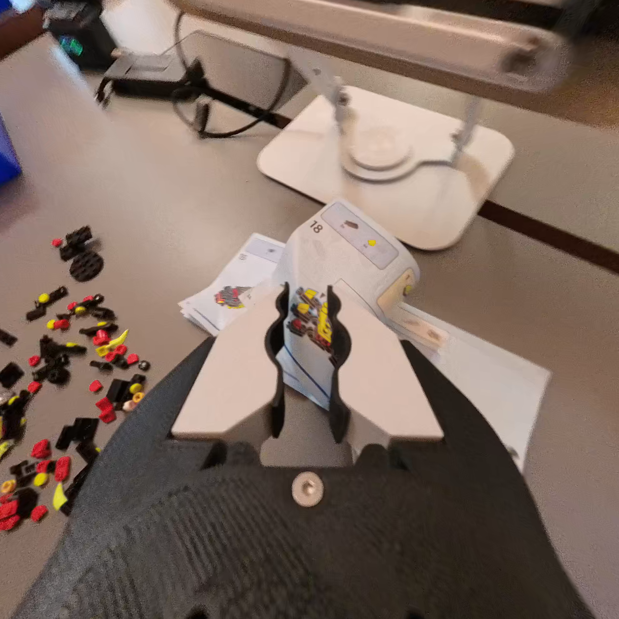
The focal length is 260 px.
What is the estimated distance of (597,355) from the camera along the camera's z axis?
182 millimetres

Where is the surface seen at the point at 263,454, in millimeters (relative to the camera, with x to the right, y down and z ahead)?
(-32, 101, 181)

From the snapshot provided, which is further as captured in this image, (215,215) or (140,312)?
(215,215)

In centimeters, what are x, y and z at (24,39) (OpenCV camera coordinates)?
(-51.3, -48.5, 46.7)

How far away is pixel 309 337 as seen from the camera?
14.4 centimetres

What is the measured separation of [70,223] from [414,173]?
0.369 metres

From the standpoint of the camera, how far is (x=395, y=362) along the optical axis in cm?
8.3

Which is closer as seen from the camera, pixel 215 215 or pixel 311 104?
pixel 215 215

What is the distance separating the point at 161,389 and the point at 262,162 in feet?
0.920

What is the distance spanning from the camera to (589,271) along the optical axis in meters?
0.205

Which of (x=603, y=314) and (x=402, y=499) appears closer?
(x=402, y=499)

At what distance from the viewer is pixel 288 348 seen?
0.160m

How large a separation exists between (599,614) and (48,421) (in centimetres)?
37.1

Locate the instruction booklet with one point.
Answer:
(338, 268)

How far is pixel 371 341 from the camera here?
92 mm

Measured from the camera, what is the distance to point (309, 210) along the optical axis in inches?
10.19

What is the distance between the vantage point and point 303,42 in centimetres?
14.1

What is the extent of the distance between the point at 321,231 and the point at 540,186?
233mm
